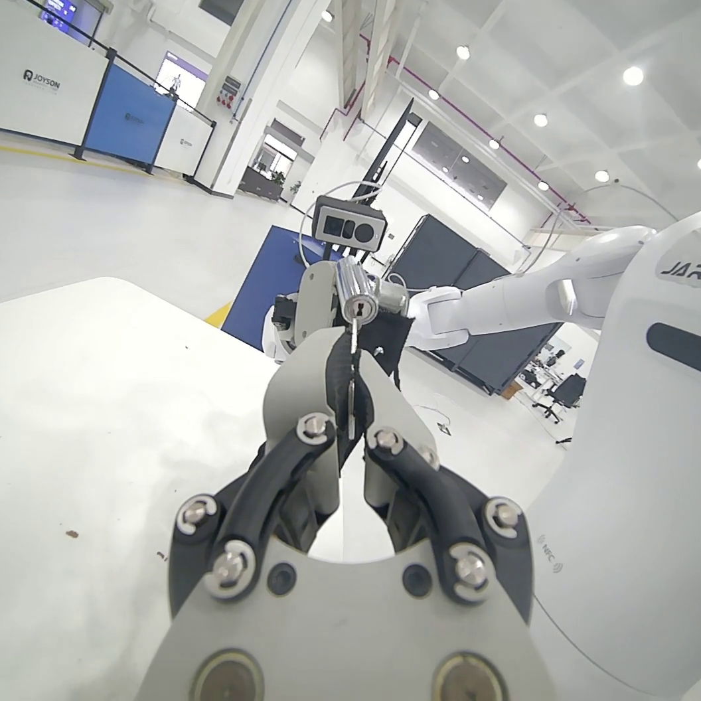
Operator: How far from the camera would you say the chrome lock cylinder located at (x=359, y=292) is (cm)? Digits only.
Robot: 16.6
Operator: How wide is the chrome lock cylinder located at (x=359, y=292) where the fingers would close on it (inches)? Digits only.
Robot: 0.7
